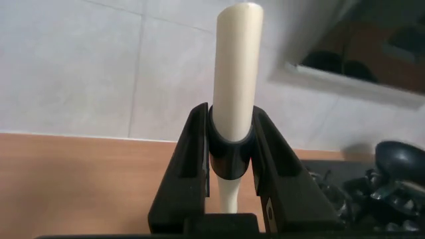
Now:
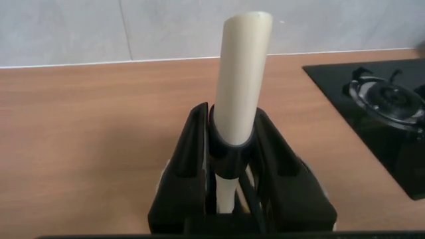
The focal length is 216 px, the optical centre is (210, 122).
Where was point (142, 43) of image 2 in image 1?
[139, 125]
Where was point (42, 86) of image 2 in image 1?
[48, 156]
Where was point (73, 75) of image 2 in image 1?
[76, 147]
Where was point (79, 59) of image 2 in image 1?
[81, 132]
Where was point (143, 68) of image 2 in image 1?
[137, 146]
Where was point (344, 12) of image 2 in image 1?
[294, 120]
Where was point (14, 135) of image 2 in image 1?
[19, 203]
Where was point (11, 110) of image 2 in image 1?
[18, 178]
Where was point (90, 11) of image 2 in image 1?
[105, 100]
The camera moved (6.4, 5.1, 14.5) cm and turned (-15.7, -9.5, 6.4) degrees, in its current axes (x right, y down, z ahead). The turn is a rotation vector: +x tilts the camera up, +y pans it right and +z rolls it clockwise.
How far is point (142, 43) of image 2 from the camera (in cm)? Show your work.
Match in image 1: (139, 125)
Lens distortion: small
Without the rotation = (139, 125) rotated by (15.7, 9.5, -6.4) degrees = (173, 72)
Shift in x = 173 - 142 = 31 px
Pixels from centre = 173 - 210 = -37 px
Depth = (focal length × move right - pixels from centre × move ahead) / shift = (216 × 6.4 - (-37) × 14.5) / 31 = (1382.4 - (-536.5)) / 31 = 1918.9 / 31 = 61.9 cm
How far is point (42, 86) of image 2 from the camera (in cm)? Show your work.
Match in image 1: (48, 156)
Lens distortion: small
Without the rotation = (48, 156) rotated by (15.7, 9.5, -6.4) degrees = (101, 110)
Shift in x = 101 - 42 = 59 px
Pixels from centre = 101 - 210 = -109 px
Depth = (focal length × move right - pixels from centre × move ahead) / shift = (216 × 6.4 - (-109) × 14.5) / 59 = (1382.4 - (-1580.5)) / 59 = 2962.9 / 59 = 50.2 cm
